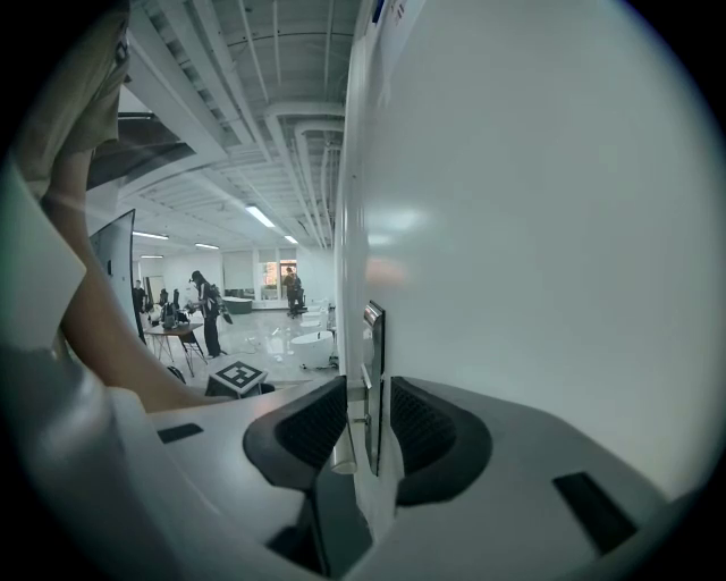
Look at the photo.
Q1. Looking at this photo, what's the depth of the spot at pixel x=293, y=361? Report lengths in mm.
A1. 2665 mm

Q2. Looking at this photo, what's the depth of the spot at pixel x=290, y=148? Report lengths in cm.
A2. 110.9 cm

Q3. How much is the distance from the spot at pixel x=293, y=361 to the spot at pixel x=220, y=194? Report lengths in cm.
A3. 280.2 cm

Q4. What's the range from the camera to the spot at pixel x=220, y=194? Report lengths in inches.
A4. 68.9 in

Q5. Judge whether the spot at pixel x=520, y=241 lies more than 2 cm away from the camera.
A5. yes

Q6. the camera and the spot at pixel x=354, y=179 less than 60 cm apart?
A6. yes

